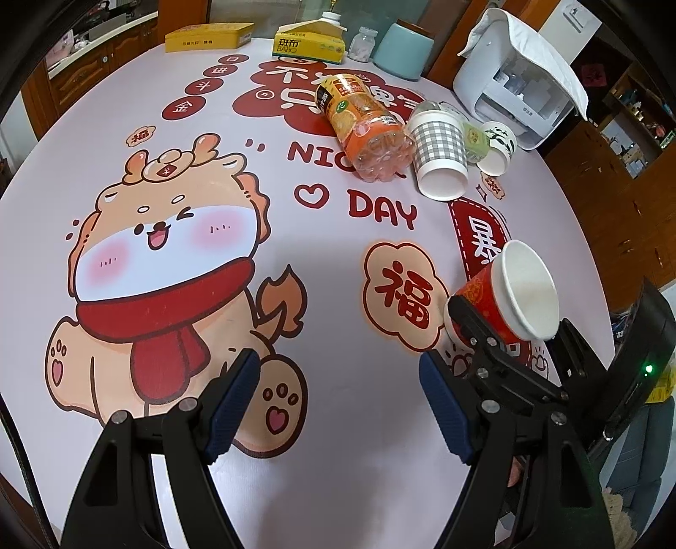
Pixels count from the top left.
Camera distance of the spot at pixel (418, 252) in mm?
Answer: 218 millimetres, roughly.
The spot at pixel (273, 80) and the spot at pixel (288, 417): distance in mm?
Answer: Approximately 409 millimetres.
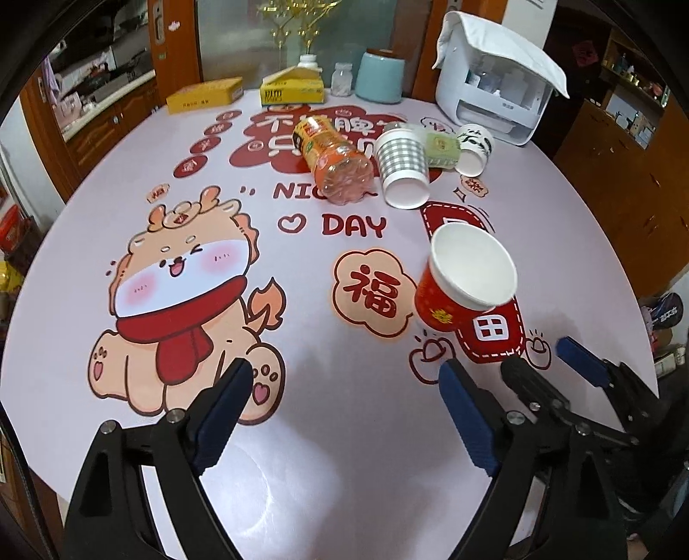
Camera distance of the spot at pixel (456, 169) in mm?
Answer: 365 millimetres, roughly.
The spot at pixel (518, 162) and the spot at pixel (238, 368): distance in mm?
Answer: Approximately 654 millimetres.
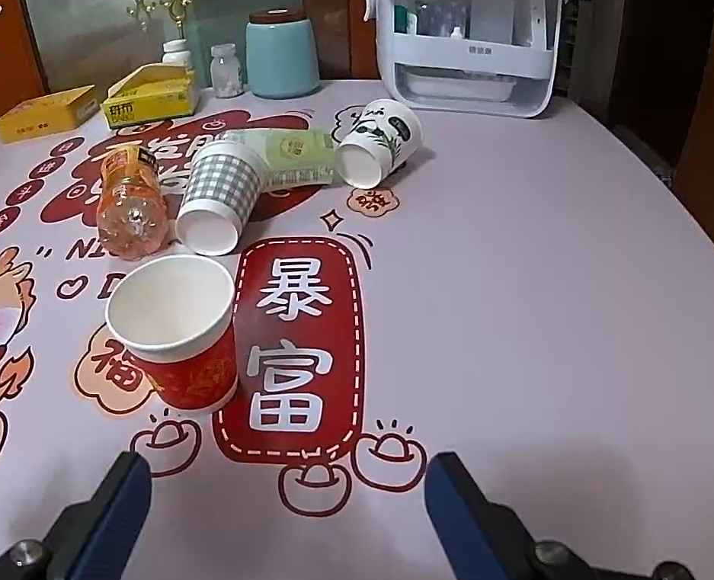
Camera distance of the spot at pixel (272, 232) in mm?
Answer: 405 millimetres, roughly.
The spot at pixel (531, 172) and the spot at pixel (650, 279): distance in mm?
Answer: Approximately 195 millimetres.
